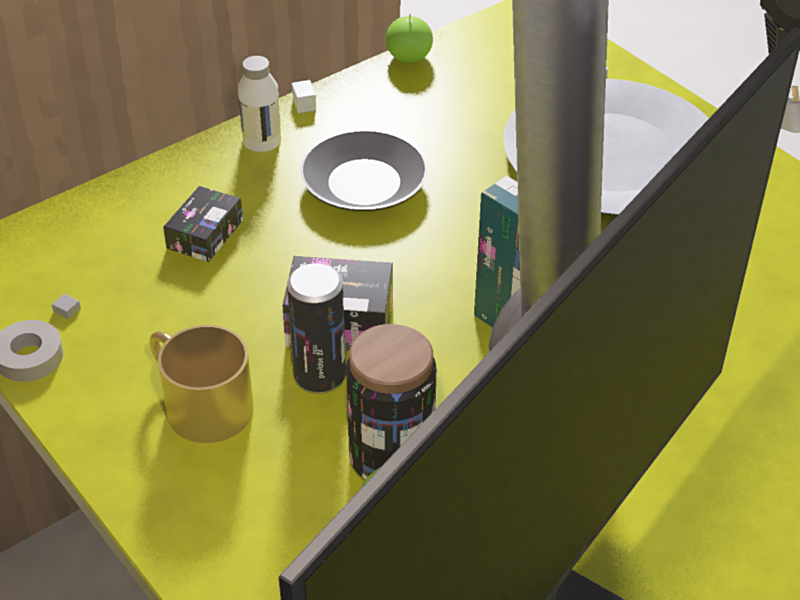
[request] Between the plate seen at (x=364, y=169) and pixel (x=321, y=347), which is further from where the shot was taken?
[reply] The plate seen at (x=364, y=169)
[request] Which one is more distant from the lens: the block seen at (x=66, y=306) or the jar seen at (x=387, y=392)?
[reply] The block
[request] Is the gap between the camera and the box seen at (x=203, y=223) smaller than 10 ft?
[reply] Yes
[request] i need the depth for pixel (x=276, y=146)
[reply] 5.5 ft
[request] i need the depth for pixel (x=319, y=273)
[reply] 4.3 ft
